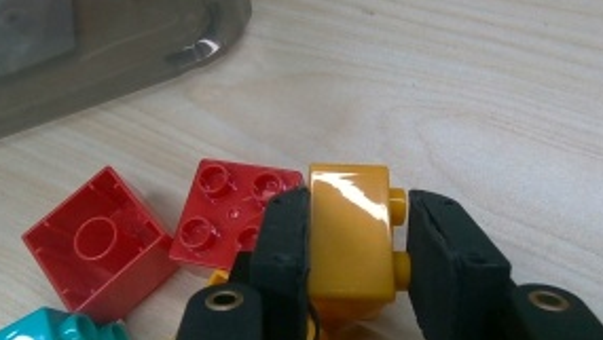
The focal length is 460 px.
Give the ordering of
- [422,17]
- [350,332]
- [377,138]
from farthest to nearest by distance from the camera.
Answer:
[422,17], [377,138], [350,332]

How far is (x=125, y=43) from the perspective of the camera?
0.190 m

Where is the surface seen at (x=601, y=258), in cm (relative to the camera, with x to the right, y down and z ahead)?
(8.5, 2.5, 12.5)

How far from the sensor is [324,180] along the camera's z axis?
102mm

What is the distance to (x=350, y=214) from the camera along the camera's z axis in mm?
96

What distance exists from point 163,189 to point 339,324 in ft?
0.252

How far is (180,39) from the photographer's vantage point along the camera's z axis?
0.185 meters

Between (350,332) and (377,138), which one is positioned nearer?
(350,332)

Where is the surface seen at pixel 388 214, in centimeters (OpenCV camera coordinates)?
(1.8, 0.9, 9.6)

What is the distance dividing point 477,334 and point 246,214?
0.073 meters

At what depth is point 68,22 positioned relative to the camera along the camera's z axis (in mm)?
201

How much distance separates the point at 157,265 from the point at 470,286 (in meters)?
0.091

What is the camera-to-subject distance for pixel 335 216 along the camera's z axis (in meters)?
0.096

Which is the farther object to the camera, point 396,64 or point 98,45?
point 98,45

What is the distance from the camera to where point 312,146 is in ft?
0.516

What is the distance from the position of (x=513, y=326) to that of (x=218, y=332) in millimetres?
42

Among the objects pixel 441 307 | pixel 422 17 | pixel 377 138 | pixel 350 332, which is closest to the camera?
pixel 441 307

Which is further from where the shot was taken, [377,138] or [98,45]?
[98,45]

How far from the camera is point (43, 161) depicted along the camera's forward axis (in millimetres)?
174

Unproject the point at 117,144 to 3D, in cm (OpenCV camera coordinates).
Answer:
(-6.7, -0.9, 17.1)

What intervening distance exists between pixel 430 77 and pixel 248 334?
0.415ft

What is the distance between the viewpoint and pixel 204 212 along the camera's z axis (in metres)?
0.130

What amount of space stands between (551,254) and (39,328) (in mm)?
137
